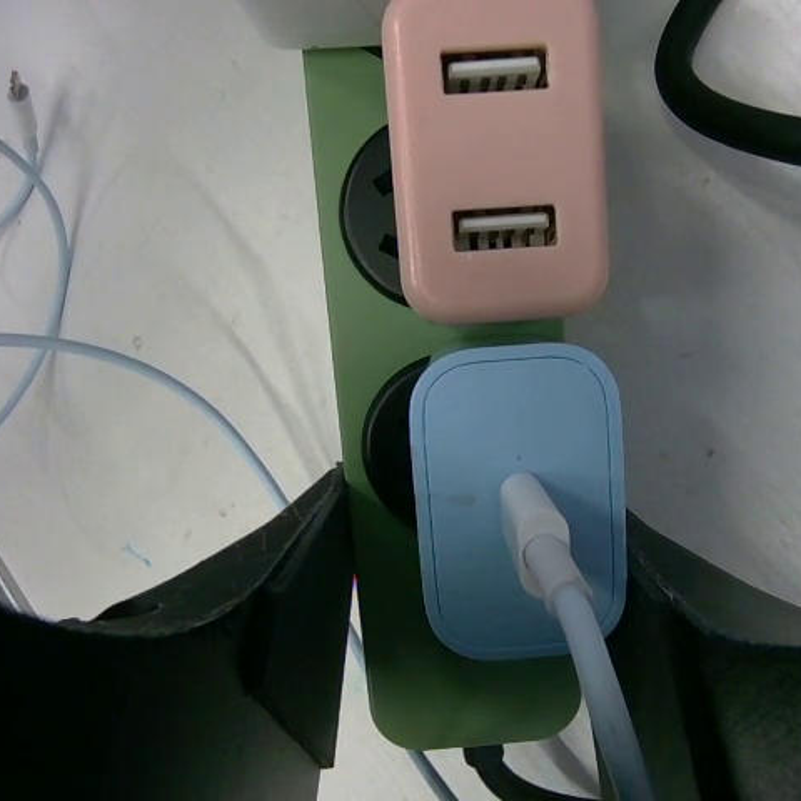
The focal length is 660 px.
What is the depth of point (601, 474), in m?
0.099
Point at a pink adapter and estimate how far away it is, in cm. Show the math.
Pixel: (489, 79)
Opposite edges: (392, 163), (603, 155)
Apparent span = sqrt((603 - 392)^2 + (163 - 155)^2) = 211 px
Real span: about 2.9 cm
Distance from the camera = focal length * real span / apparent span = 660 * 2.9 / 211 = 9.1 cm
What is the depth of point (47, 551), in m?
0.273
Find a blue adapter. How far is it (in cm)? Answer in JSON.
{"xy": [498, 413], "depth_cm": 9.9}
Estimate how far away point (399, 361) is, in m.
0.124
